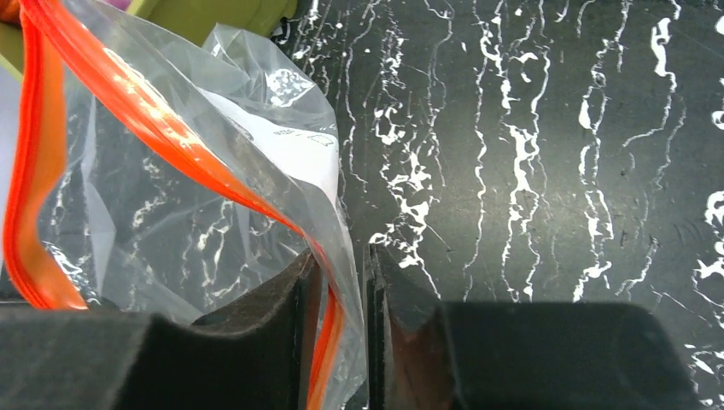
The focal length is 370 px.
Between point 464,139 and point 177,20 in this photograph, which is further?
point 464,139

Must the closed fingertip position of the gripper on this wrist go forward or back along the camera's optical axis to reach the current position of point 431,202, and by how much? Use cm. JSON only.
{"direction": "forward", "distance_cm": 21.7}

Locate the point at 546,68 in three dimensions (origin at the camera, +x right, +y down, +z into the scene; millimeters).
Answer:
(174, -132, 346)

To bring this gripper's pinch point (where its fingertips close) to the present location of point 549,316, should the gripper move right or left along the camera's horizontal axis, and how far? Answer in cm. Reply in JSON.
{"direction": "right", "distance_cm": 2.5}

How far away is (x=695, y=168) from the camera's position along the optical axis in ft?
0.998

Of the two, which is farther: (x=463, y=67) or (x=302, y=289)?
(x=463, y=67)

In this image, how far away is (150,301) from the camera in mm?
448

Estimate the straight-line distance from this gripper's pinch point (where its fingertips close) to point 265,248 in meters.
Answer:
0.284

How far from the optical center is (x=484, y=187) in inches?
13.87

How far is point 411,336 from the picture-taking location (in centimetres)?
4.7

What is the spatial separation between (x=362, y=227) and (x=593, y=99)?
246 millimetres

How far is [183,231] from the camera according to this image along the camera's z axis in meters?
0.447

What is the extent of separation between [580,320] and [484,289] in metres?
0.330

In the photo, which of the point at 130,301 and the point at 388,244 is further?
the point at 130,301

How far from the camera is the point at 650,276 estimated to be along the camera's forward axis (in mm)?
306

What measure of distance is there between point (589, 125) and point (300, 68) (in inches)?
11.95

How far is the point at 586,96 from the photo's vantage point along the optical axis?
334mm

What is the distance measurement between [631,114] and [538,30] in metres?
0.115

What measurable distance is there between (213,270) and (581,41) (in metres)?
0.450

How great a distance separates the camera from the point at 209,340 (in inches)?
1.70

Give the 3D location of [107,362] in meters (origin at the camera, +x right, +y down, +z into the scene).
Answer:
(-0.021, 0.013, 0.031)

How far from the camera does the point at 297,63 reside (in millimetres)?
426

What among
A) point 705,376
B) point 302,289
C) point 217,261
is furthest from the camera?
point 217,261

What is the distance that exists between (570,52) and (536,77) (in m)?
0.036

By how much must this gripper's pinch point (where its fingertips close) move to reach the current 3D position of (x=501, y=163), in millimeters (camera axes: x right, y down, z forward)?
(140, -60, 201)

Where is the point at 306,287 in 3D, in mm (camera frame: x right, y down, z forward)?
(-17, 23, 110)

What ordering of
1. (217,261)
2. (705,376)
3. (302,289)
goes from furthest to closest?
(217,261), (705,376), (302,289)
